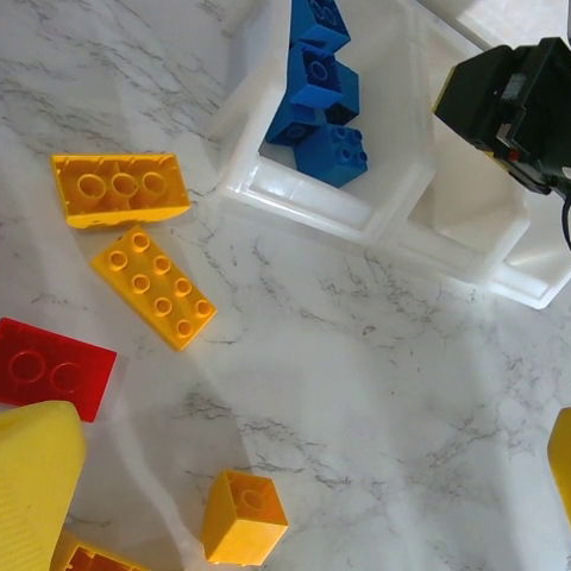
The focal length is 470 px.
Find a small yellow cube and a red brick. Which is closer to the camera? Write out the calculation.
Small yellow cube: pixel (244, 515), depth ≈ 22.0 cm
Red brick: pixel (43, 370), depth ≈ 19.2 cm
Compare the depths: 19.2 < 22.0
Closer to the camera: red brick
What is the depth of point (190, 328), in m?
0.246
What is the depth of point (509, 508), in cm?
39.9
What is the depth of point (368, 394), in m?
0.330
